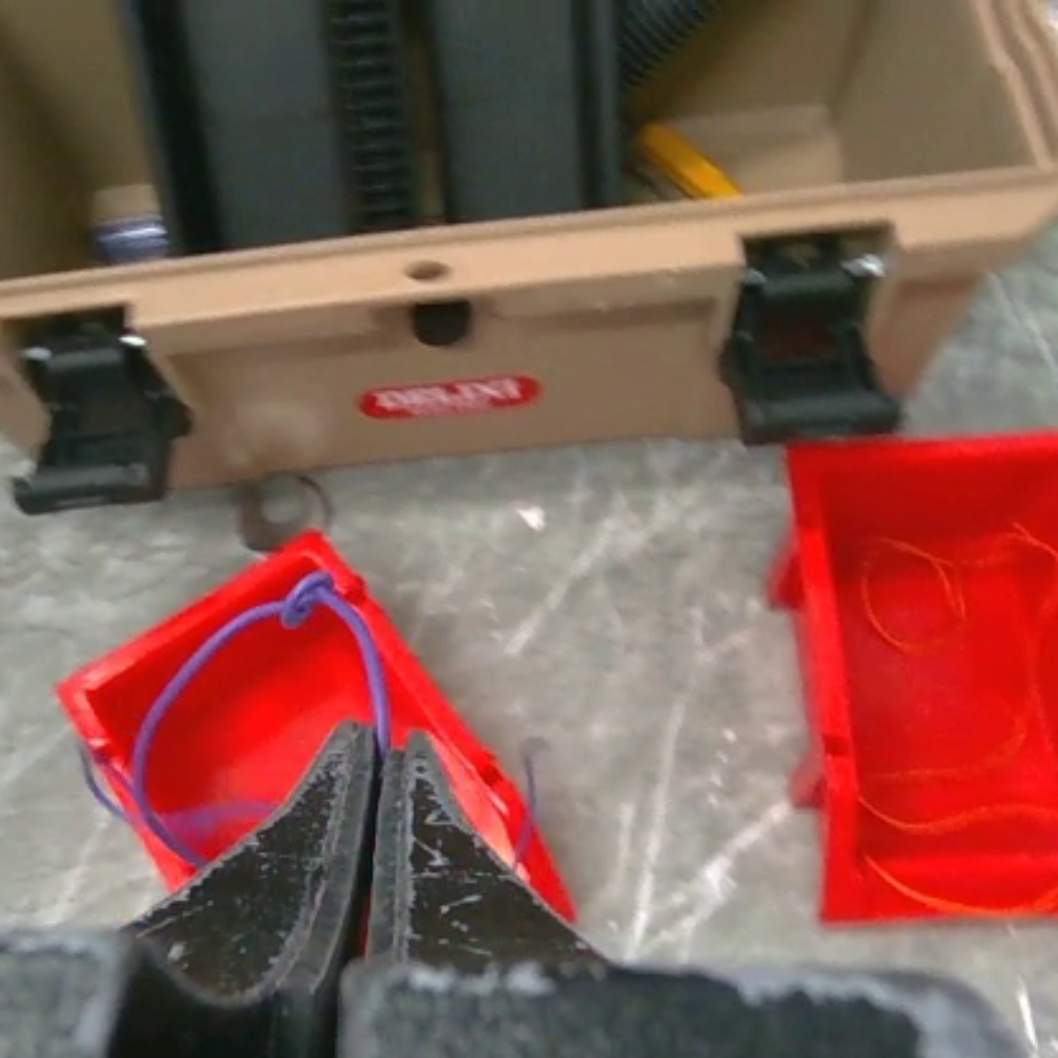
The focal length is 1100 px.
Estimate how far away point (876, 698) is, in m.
0.467
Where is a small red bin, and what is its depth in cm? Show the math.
Location: (995, 775)
Edge pixels: (970, 439), (993, 918)
Size in pixels = √((993 − 970)² + (918 − 439)²) = 480 px
True size ≈ 18.1 cm
Depth = focal length × true size ÷ size in pixels = 1100 × 18.1 ÷ 480 = 41.5 cm
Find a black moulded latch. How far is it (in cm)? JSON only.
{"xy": [120, 417], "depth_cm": 40.7}
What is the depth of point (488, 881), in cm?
9.1
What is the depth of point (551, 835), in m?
0.465
